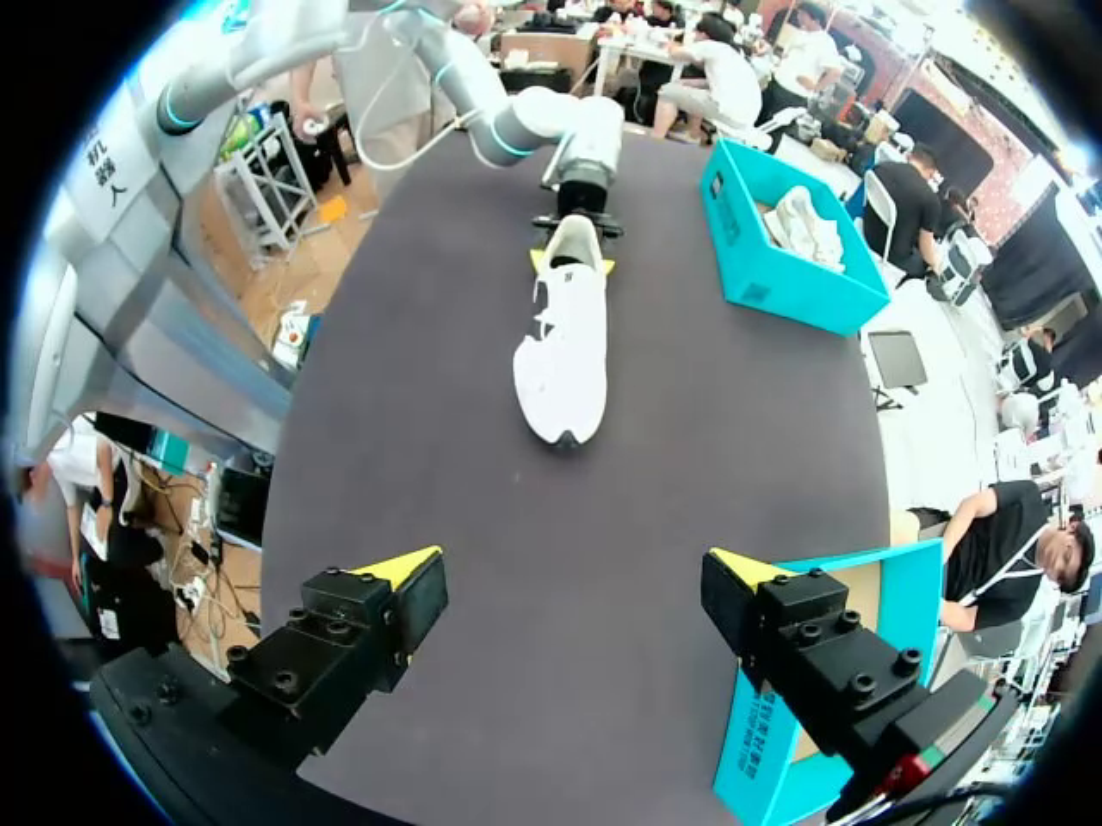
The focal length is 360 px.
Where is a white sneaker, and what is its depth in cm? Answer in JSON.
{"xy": [560, 379], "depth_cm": 38.2}
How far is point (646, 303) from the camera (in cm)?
51.5
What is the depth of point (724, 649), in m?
0.365
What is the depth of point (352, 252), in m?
1.408
